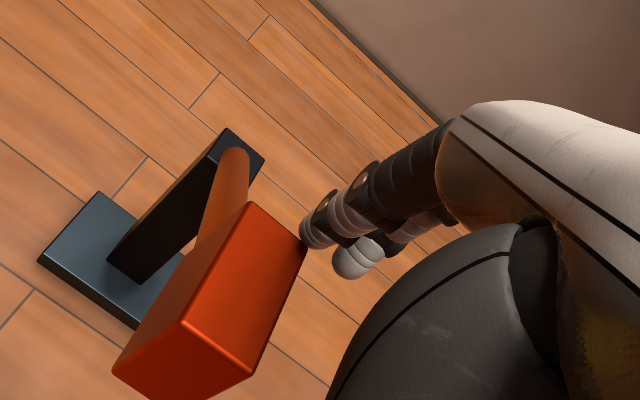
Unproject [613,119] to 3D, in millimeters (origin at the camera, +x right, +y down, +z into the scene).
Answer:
(1342, -368, 2771)

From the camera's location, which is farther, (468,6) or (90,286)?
(468,6)

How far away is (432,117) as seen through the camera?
2975 mm

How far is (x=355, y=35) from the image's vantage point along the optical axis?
2.862 m

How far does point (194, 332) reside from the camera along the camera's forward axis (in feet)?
0.557

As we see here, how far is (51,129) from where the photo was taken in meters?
0.600

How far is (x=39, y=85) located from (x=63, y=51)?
2.41 inches

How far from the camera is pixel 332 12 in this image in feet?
9.259

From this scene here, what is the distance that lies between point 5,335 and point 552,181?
49.6cm

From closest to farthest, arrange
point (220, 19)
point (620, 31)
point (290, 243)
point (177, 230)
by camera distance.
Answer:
point (290, 243), point (177, 230), point (220, 19), point (620, 31)

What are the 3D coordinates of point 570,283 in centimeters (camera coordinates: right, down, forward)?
(3.0, 1.0, 7.3)

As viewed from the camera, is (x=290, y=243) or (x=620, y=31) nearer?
(x=290, y=243)

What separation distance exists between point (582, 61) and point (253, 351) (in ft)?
9.204

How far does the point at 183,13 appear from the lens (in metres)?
0.821

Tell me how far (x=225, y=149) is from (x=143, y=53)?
1.146 feet

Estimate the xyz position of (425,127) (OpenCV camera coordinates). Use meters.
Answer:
(0.192, -0.132, 1.104)

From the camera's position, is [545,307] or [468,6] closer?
[545,307]

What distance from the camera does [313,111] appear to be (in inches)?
35.54

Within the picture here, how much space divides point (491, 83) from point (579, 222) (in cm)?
290.3

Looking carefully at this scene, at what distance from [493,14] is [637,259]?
2.778 metres

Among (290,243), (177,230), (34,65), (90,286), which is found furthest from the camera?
(34,65)

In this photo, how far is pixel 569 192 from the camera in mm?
84

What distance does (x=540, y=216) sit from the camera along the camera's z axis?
0.088 metres
